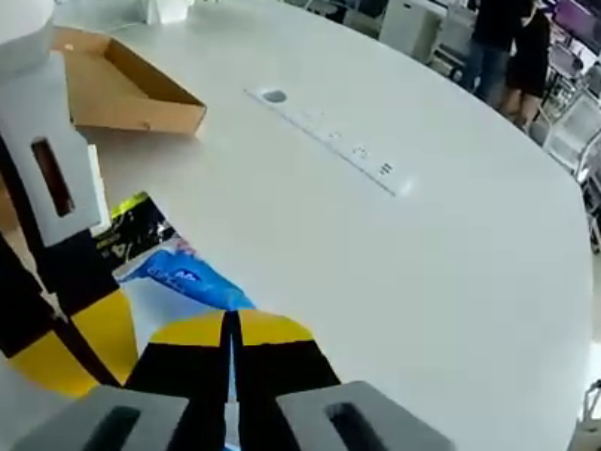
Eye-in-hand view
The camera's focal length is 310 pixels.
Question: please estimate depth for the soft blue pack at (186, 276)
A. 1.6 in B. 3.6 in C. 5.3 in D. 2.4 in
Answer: C. 5.3 in

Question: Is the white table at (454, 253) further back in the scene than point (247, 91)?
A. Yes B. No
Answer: B. No

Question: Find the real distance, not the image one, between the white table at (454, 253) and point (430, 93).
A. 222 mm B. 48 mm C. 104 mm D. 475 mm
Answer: D. 475 mm

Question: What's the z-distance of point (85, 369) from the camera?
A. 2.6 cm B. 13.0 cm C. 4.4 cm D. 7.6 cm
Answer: D. 7.6 cm

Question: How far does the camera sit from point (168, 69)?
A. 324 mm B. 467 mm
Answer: B. 467 mm

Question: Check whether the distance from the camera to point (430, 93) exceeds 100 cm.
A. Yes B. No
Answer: B. No

